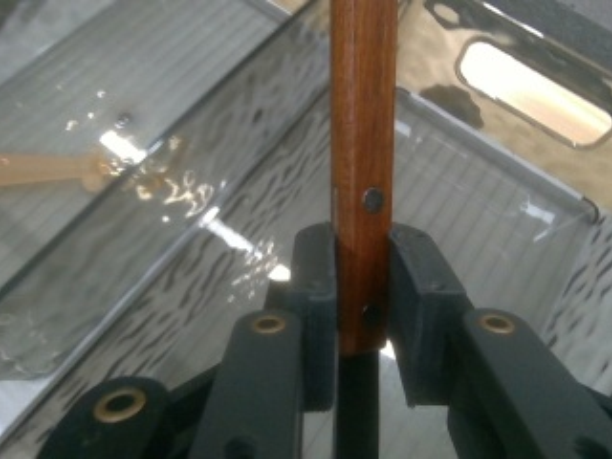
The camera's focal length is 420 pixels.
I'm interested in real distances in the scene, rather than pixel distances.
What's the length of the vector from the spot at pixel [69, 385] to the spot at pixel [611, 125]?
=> That's roughly 10.0 inches.
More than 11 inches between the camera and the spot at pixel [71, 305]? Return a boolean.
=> False
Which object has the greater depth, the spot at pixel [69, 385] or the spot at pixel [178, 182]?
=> The spot at pixel [178, 182], I'd say.
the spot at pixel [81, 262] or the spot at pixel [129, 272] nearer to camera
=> The spot at pixel [81, 262] is nearer the lens.
